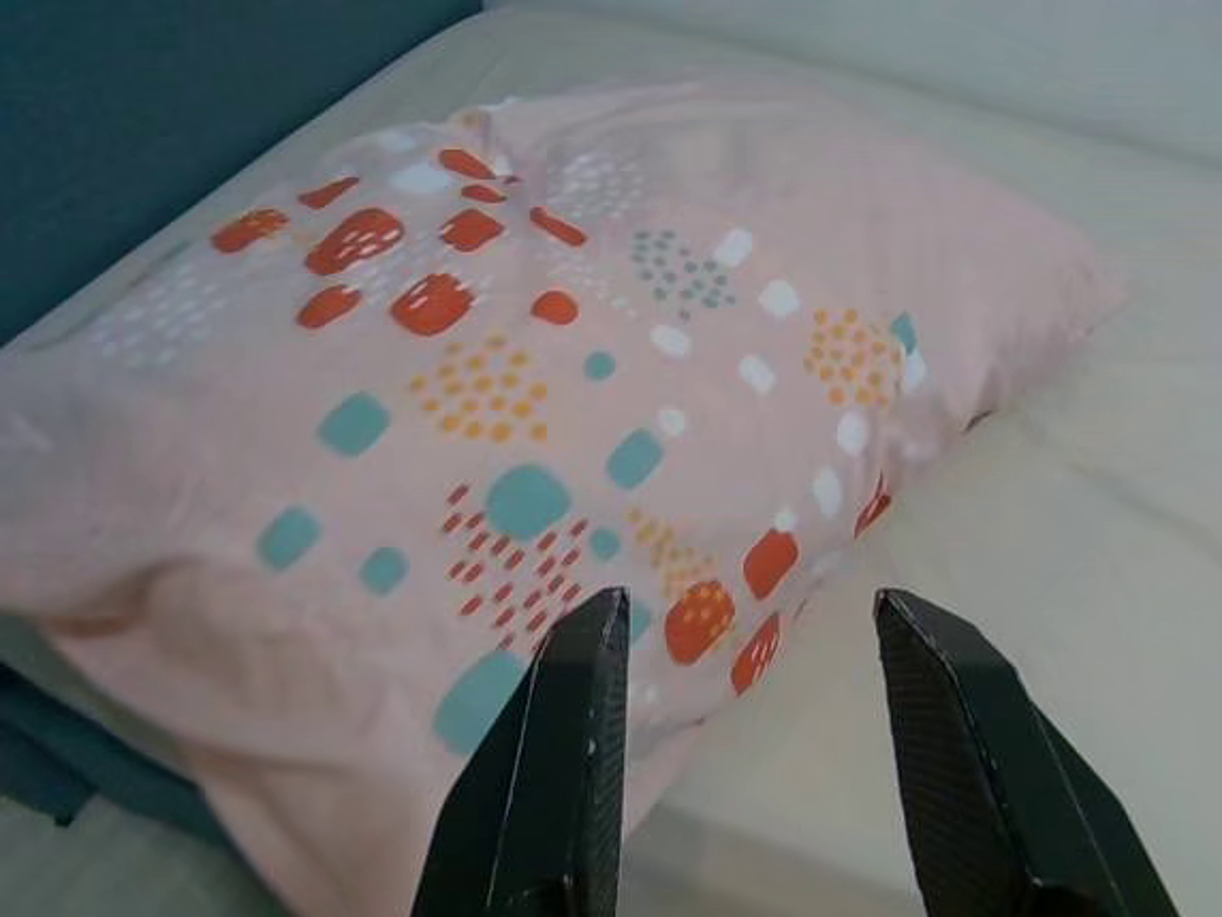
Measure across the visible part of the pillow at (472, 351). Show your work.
Actual span ≈ 33.3 cm
Edge pixels: (306, 179), (772, 662)
Span in pixels = √((772 - 306)² + (662 - 179)²) = 671 px
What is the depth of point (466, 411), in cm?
33.6
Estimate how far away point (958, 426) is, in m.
0.486
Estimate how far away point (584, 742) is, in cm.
8.1
